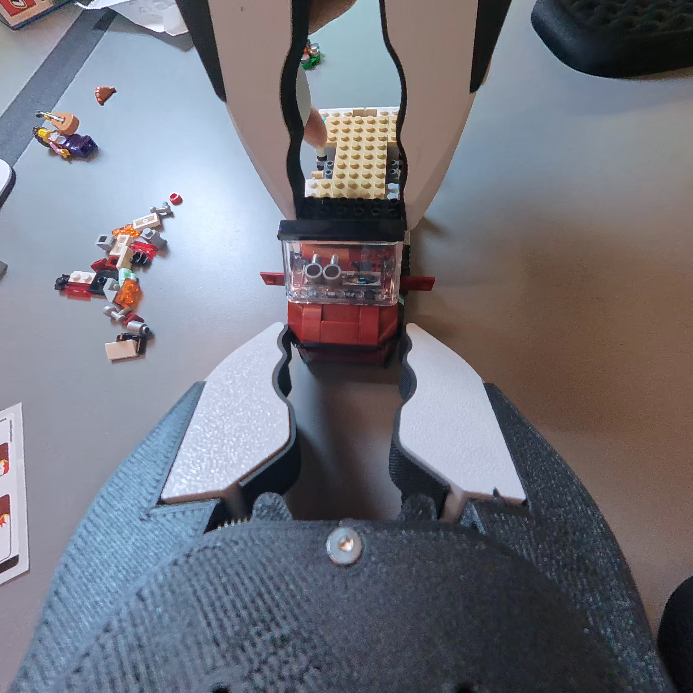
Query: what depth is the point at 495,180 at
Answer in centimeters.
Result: approx. 19.2 cm
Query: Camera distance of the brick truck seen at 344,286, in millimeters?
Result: approx. 121 mm
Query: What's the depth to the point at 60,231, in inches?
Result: approx. 8.1 in
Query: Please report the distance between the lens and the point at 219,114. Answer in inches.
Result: approx. 9.4 in
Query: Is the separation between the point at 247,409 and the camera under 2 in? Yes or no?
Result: no
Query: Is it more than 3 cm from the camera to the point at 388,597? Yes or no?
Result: yes
